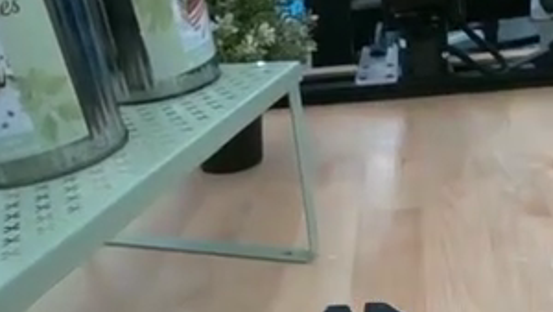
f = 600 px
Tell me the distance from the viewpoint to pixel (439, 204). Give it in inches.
18.1 inches

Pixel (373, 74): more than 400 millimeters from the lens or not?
yes

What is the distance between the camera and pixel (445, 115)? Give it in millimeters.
645 millimeters

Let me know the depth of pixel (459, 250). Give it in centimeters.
39.5 centimeters

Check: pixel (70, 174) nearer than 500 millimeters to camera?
yes

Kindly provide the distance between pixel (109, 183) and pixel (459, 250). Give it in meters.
0.253 meters

